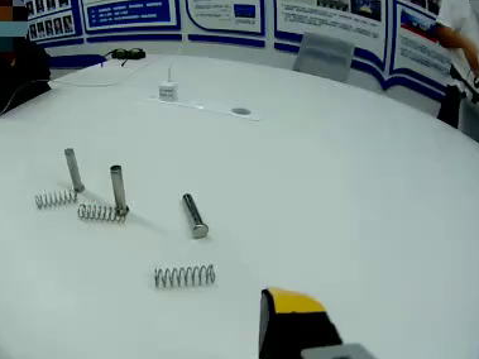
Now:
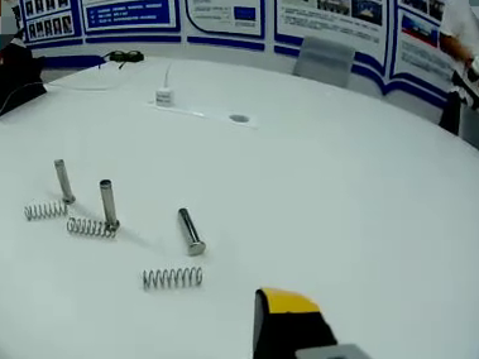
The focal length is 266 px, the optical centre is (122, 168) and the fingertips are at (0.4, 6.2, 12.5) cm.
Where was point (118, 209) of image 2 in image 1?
[127, 194]
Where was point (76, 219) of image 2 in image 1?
[87, 205]
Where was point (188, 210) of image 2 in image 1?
[192, 196]
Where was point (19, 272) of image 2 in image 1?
[29, 259]
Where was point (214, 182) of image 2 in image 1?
[217, 170]
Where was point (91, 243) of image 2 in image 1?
[101, 229]
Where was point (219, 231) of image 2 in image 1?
[221, 218]
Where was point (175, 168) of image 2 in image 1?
[179, 157]
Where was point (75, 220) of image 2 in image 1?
[85, 206]
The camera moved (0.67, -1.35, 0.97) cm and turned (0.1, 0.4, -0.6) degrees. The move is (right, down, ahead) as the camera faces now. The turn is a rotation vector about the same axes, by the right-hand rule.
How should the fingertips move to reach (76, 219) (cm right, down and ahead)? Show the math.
Match in image 1: (87, 205)
Lens distortion: small
With the camera's turn undone = (87, 205) rotated by (-0.1, -0.4, 0.6) degrees = (85, 205)
Shift in y = 205 - 219 = -14 px
Pixels from centre = 205 - 168 = 37 px
Depth = (focal length * move down - pixels from centre * move ahead) / shift = (266 * (-1.35) - 37 * 0.97) / (-14) = (-359.1 - 35.89) / (-14) = -394.99 / (-14) = 28.2 cm
Right of the camera ~ -5.0 cm
Down from the camera ~ 5.5 cm
Offset = (right, down, depth) - fingertips = (-5.0, 5.5, 28.2) - (0.4, 6.2, 12.5) = (-5.4, -0.7, 15.7) cm
If I closed now, would that point be between the fingertips? no
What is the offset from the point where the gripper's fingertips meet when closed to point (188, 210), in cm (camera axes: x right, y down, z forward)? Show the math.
Match in image 1: (192, 196)
Lens distortion: too large to triangulate
Depth by eye ~ 29.5 cm
Right of the camera ~ 7.6 cm
Down from the camera ~ 4.9 cm
Offset = (right, down, depth) - fingertips = (7.6, 4.9, 29.5) - (0.4, 6.2, 12.5) = (7.2, -1.3, 17.0) cm
If I closed now, would that point be between the fingertips? no
